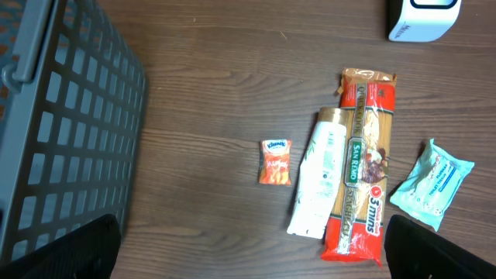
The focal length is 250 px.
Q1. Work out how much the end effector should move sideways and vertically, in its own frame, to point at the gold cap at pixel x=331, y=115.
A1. 13.1 cm right, then 6.8 cm down

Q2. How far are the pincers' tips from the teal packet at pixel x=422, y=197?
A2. 41.2 cm

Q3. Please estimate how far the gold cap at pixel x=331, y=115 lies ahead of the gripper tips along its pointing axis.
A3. 30.7 cm

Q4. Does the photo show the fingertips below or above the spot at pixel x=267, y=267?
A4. above

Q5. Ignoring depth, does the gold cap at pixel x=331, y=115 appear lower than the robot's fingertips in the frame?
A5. no

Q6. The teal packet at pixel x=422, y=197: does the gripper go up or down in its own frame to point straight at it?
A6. down

